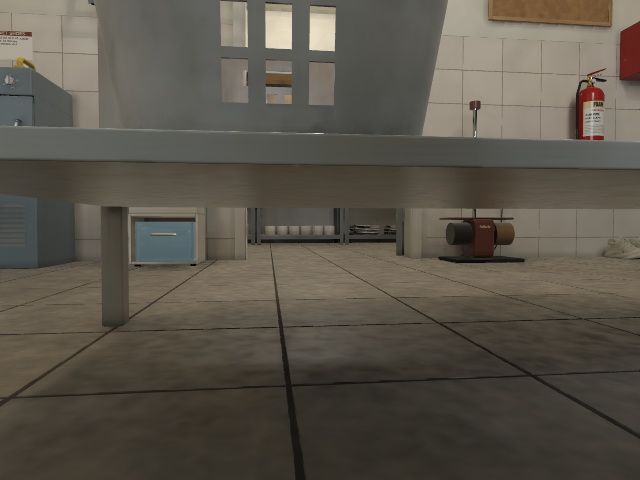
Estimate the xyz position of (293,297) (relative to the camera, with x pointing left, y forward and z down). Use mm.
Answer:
(71, 1190, 155)

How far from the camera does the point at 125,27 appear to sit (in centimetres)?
34.2

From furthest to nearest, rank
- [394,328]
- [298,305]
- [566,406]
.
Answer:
1. [298,305]
2. [394,328]
3. [566,406]

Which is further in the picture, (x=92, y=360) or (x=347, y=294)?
(x=347, y=294)

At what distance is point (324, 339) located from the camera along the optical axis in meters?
0.75

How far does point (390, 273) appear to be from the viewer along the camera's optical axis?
1.79m

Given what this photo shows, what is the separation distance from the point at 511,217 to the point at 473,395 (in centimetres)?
214.9

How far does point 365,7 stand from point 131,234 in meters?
1.98

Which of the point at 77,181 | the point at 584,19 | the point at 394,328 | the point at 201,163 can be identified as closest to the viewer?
the point at 201,163

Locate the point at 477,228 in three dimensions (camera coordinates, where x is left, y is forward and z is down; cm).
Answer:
(-84.5, 236.9, -6.2)

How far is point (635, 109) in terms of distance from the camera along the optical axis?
2773 millimetres

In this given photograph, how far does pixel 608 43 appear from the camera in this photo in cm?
273.9

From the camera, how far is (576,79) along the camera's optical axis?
2.72 meters

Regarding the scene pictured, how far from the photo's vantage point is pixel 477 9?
103.68 inches

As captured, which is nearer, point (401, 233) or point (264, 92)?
point (264, 92)

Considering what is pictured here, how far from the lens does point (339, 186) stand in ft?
1.38

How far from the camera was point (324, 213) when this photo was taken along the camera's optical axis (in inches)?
199.93

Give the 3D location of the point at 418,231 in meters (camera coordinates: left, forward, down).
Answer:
(-0.584, 2.616, -0.050)

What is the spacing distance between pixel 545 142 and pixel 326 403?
0.34 m

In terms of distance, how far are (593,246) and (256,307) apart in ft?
8.34

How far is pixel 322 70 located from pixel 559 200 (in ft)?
1.60

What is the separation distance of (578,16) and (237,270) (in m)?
2.57

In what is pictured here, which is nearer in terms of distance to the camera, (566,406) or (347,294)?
(566,406)
